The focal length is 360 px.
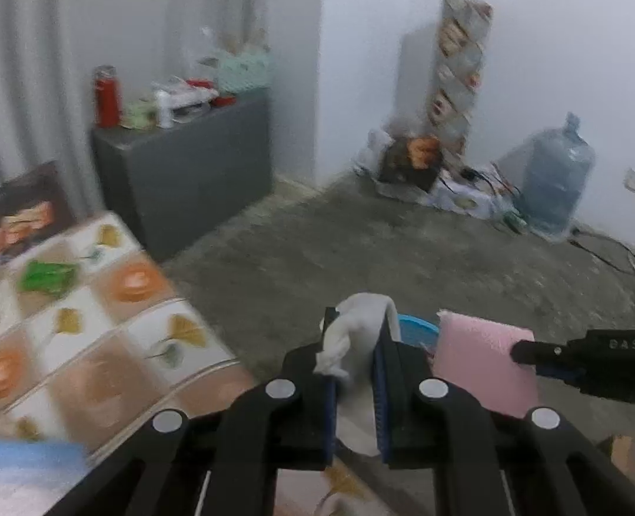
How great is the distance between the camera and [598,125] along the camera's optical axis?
3.322ft

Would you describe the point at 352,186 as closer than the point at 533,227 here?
No

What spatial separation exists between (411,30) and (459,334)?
4.922 ft

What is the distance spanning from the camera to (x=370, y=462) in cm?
64.3

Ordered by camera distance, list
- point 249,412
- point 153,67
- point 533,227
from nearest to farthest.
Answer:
point 249,412 < point 153,67 < point 533,227

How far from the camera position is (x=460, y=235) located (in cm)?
120.5

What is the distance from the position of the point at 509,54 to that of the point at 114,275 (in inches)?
57.03

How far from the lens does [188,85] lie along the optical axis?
1038 mm

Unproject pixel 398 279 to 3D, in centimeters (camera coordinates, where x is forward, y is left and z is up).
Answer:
(104.1, -23.4, -6.5)

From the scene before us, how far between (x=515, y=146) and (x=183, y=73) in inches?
52.28

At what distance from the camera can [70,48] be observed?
2.310ft

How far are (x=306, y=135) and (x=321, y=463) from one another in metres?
1.30

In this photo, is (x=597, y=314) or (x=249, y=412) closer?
(x=249, y=412)

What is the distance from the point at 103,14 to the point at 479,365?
4.001 feet

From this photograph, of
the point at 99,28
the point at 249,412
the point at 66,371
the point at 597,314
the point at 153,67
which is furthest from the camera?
the point at 153,67

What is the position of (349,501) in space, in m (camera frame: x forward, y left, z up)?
(0.224, -0.019, -0.181)

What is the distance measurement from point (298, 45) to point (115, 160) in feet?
2.32

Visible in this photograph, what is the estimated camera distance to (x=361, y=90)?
1.33 meters

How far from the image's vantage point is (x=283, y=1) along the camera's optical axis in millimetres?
1020

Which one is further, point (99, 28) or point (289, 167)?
point (289, 167)

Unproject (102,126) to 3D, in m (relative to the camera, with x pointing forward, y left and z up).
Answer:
(0.927, 0.679, 0.388)

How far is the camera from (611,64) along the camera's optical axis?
0.86 m

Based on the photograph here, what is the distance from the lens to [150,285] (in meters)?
0.37
